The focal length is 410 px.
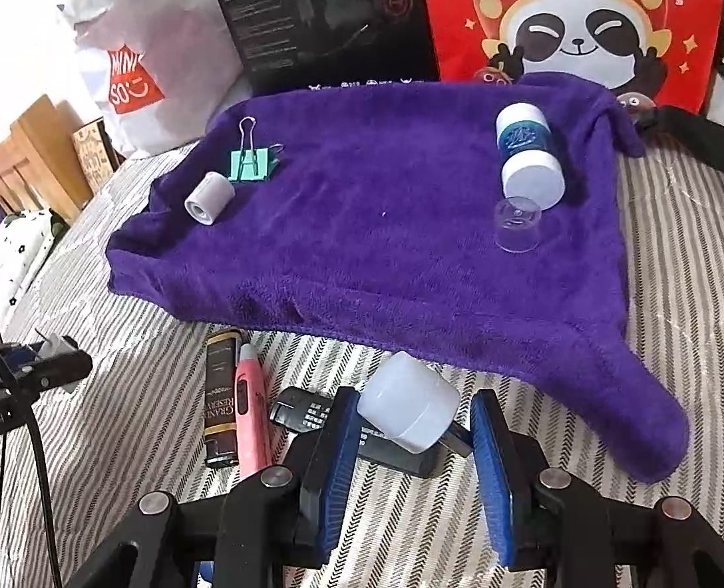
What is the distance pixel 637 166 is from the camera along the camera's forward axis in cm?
23.0

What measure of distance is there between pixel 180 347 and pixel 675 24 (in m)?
0.405

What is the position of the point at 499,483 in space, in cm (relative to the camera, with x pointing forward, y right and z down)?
(7.3, 2.7, 3.9)

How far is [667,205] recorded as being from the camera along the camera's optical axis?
20.4 centimetres

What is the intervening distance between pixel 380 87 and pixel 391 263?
0.168 m

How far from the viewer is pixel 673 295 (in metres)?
0.169

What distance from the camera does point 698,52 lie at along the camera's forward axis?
7.16 inches

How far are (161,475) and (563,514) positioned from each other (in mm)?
207

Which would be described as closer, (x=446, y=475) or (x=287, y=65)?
(x=446, y=475)

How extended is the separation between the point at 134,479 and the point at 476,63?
372mm

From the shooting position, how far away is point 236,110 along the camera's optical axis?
1.181 ft

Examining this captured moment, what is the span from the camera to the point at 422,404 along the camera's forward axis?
10.4cm

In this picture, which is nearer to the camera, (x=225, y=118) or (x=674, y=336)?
(x=674, y=336)

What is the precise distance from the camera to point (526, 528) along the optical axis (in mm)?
62

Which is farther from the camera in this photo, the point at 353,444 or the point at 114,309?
the point at 114,309

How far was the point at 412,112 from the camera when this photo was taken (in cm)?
29.8

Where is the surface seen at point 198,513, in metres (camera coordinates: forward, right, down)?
(0.072, -0.036, 0.045)
